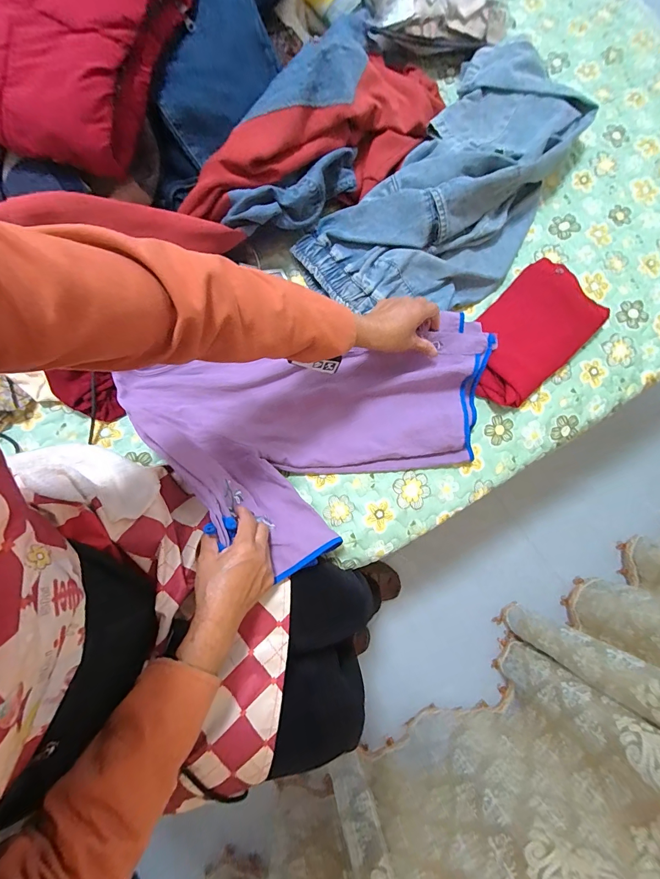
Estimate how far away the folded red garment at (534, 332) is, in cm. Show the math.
Edges: (579, 285), (475, 392)
Physical size ≈ 23.3 cm
Size in pixels = √((579 - 475)² + (392 - 285)²) = 149 px
Focal length ≈ 350 px
Distance = focal length · physical size / size in pixels = 350 · 23.3 / 149 = 54.7 cm
